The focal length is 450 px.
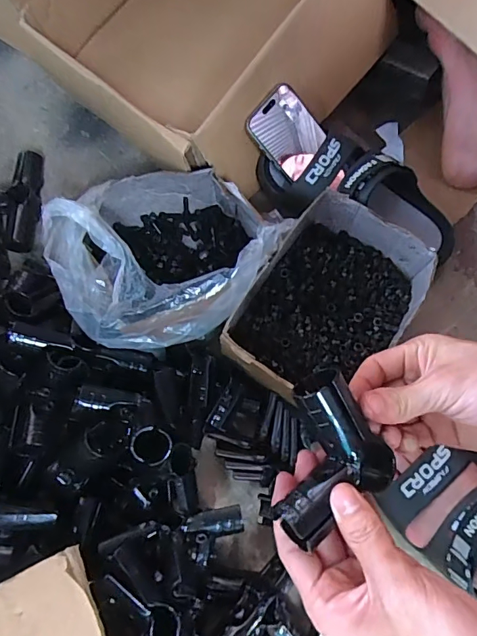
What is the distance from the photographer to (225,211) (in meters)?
0.569

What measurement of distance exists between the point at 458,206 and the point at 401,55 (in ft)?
0.681

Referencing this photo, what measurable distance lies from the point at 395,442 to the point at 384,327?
0.682 feet

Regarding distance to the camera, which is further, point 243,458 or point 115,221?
point 115,221

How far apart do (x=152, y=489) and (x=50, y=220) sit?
0.916 feet

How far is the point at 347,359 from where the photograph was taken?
472 millimetres

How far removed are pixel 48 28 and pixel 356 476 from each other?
0.618 meters

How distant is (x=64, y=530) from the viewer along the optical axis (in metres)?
0.387

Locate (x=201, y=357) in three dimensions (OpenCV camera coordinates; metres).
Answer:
(-0.039, 0.042, 0.476)

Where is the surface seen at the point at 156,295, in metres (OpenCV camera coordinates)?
(-0.073, -0.020, 0.398)

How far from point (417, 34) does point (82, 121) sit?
1.530 feet

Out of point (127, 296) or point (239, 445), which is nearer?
point (127, 296)

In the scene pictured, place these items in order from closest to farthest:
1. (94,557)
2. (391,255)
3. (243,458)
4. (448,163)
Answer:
(94,557), (243,458), (391,255), (448,163)

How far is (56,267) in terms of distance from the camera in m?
0.417

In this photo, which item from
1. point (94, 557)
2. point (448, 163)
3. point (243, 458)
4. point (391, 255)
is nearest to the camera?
point (94, 557)

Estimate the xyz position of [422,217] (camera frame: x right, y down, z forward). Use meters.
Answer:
(0.221, -0.121, 0.540)

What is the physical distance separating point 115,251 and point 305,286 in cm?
20.6

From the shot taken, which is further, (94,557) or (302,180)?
(302,180)

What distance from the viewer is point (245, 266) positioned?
0.432 metres

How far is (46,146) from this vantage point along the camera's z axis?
0.613m

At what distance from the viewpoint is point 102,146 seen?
618 millimetres

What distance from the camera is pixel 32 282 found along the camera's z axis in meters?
0.484

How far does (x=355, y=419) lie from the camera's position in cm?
28.1
